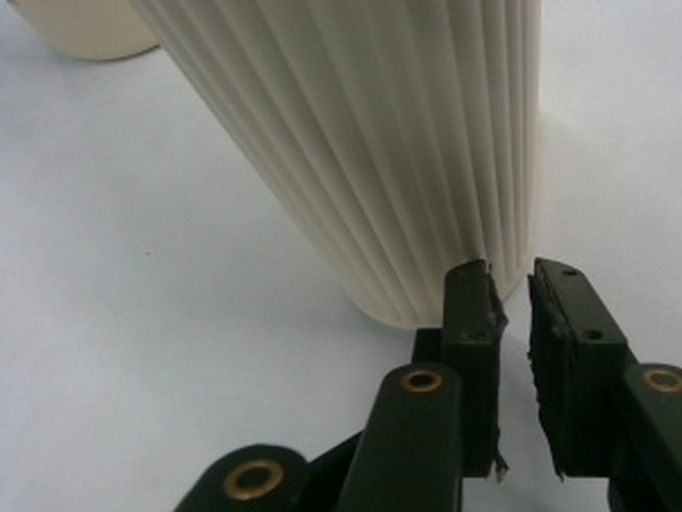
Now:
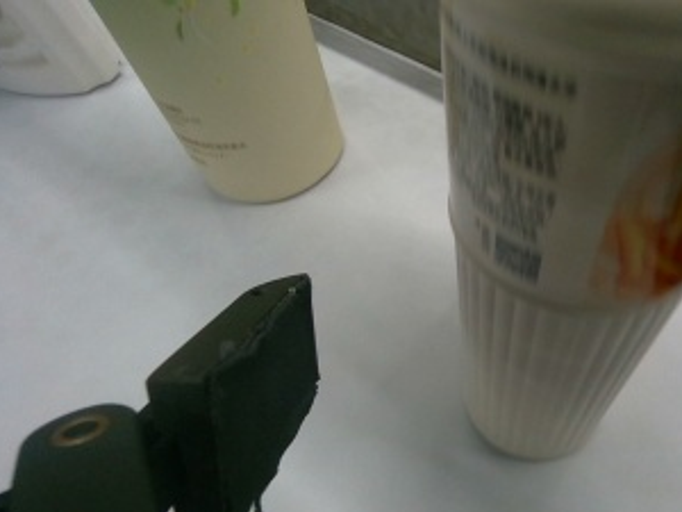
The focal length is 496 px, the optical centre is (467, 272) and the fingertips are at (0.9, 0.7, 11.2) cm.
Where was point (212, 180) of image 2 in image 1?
[50, 38]
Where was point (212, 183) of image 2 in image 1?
[50, 40]
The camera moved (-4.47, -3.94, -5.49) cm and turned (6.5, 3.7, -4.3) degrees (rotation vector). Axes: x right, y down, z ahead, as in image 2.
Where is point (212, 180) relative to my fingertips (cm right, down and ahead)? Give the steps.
Same point in image 1: (50, 38)
Lens distortion: small
Corrected for the turn = (50, 38) rotated by (-6.5, -3.7, 4.3) degrees = (33, 61)
Disparity in x = 33 - 212 = -179 px
Pixels from centre = 33 - 467 = -434 px
Depth = (focal length * move right - pixels from centre * move ahead) / disparity = (496 * (-4.47) - (-434) * (-5.49)) / (-179) = (-2217.12 - 2382.66) / (-179) = -4599.78 / (-179) = 25.7 cm
Right of the camera = (x - centre x) * depth / focal length = (212 - 467) * 25.7 / 496 = -13.2 cm
Down from the camera = (y - centre y) * depth / focal length = (180 - 272) * 25.7 / 496 = -4.8 cm
Offset = (right, down, depth) - fingertips = (-13.2, -4.8, 25.7) - (0.9, 0.7, 11.2) = (-14.1, -5.5, 14.5) cm
Would closing now pinch that exact spot? no
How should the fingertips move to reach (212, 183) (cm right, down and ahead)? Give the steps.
Same point in image 1: (50, 40)
Lens distortion: small
Corrected for the turn = (50, 40) rotated by (-6.5, -3.7, 4.3) degrees = (32, 63)
Disparity in x = 32 - 212 = -180 px
Pixels from centre = 32 - 467 = -435 px
Depth = (focal length * move right - pixels from centre * move ahead) / disparity = (496 * (-4.47) - (-435) * (-5.49)) / (-180) = (-2217.12 - 2388.15) / (-180) = -4605.27 / (-180) = 25.6 cm
Right of the camera = (x - centre x) * depth / focal length = (212 - 467) * 25.6 / 496 = -13.2 cm
Down from the camera = (y - centre y) * depth / focal length = (183 - 272) * 25.6 / 496 = -4.6 cm
Offset = (right, down, depth) - fingertips = (-13.2, -4.6, 25.6) - (0.9, 0.7, 11.2) = (-14.1, -5.3, 14.4) cm
Would closing now pinch that exact spot? no
